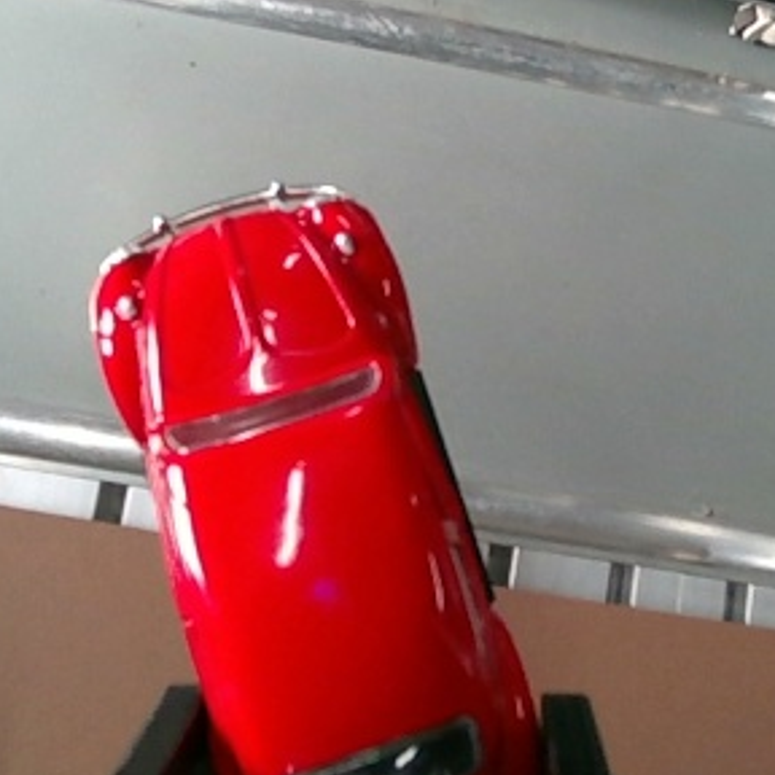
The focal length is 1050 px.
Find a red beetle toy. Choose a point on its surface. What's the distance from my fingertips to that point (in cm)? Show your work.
Where the fingertips would meet: at (382, 748), depth ≈ 16.4 cm
Red beetle toy: at (375, 741), depth ≈ 12.8 cm
Forward = object depth − fingertip depth = 12.8 − 16.4 = -3.6 cm
Right of the fingertips ≈ 0.2 cm
Down from the fingertips ≈ -1.4 cm
Straight-line distance = √(forward² + right² + down²) = √((-3.6)² + 0.2² + (-1.4)²) = 3.9 cm
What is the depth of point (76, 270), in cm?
105.0
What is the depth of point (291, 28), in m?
1.12
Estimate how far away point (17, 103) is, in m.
1.06
